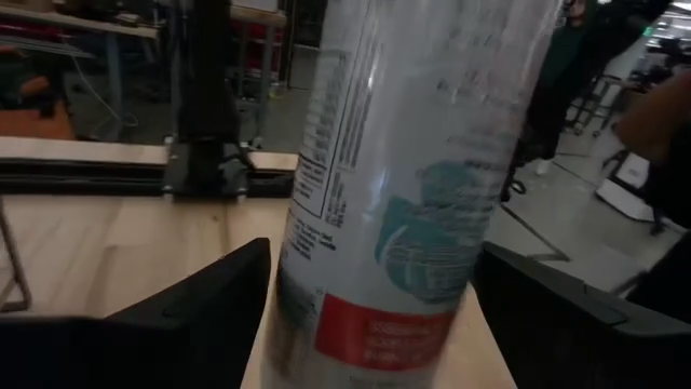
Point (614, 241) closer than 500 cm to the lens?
yes
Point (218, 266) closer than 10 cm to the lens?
yes
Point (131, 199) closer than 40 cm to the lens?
no
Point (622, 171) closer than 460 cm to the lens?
yes
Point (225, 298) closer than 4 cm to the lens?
no
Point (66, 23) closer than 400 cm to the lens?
yes
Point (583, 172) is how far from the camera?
about 420 cm
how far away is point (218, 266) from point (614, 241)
about 341 cm
